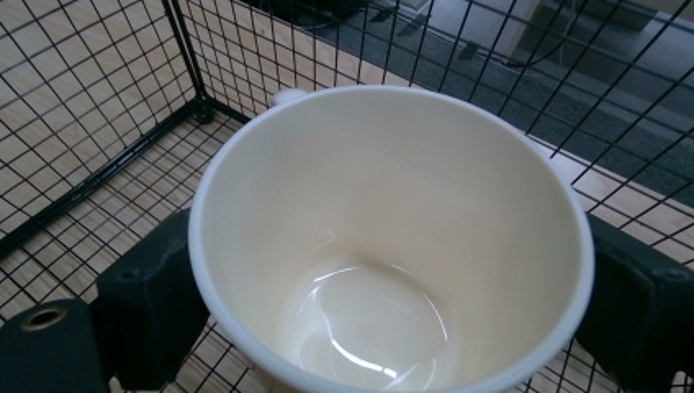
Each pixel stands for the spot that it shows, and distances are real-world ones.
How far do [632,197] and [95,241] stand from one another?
0.337m

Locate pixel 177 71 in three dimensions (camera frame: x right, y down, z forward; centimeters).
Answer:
(-13.1, -9.9, 27.6)

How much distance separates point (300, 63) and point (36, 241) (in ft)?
0.698

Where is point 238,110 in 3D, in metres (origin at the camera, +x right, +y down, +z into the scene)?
(-0.078, -0.063, 0.259)

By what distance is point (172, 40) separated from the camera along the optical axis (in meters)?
0.299

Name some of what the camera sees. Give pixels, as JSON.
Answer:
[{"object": "cream-white cup", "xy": [385, 203]}]

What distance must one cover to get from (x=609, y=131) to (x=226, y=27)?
1.198m

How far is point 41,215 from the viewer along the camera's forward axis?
0.641ft

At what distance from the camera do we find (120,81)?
0.268m

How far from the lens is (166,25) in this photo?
1.021 feet

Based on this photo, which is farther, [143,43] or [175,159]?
[143,43]

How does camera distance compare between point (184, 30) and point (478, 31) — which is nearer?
point (184, 30)

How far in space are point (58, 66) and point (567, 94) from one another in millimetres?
1323

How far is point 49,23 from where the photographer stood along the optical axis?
0.302 metres

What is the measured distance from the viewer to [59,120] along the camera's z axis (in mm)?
244

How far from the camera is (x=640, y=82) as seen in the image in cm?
128.5

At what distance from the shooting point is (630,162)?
3.042 feet

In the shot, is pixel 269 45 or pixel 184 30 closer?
pixel 184 30
